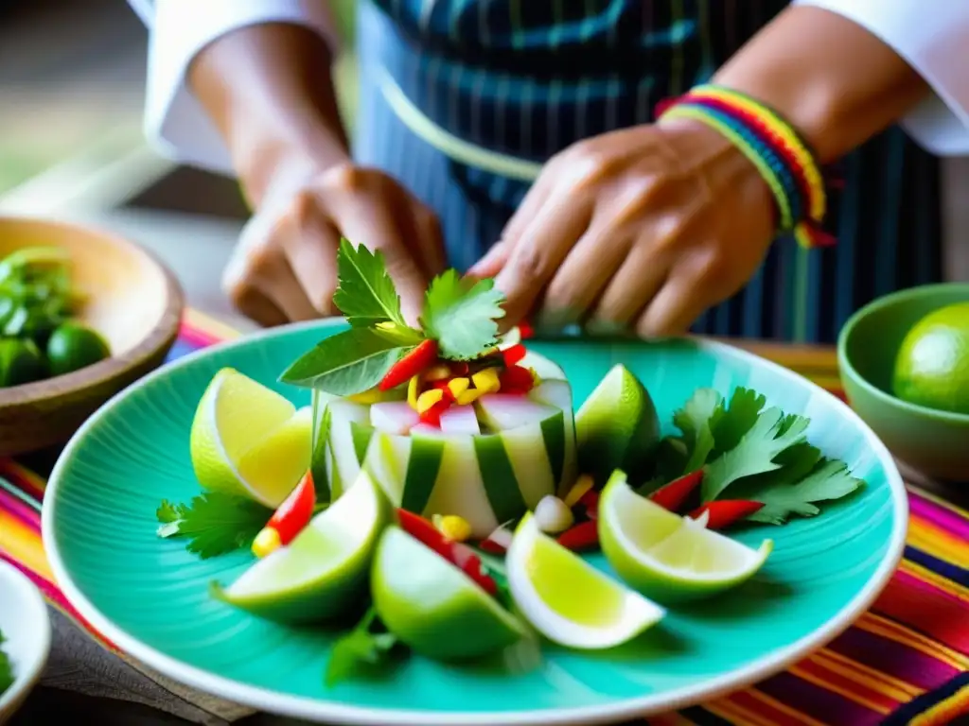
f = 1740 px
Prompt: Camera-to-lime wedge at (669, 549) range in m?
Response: 0.468 m

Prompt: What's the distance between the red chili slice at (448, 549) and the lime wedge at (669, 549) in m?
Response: 0.059 m

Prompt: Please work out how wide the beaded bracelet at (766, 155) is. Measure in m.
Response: 0.018 m

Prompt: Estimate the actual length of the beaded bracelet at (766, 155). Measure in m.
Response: 0.068 m

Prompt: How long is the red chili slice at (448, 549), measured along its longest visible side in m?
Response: 0.034 m

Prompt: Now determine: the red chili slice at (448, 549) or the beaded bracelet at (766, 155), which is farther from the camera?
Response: the beaded bracelet

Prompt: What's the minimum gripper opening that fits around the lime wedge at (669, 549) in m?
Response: 0.022 m

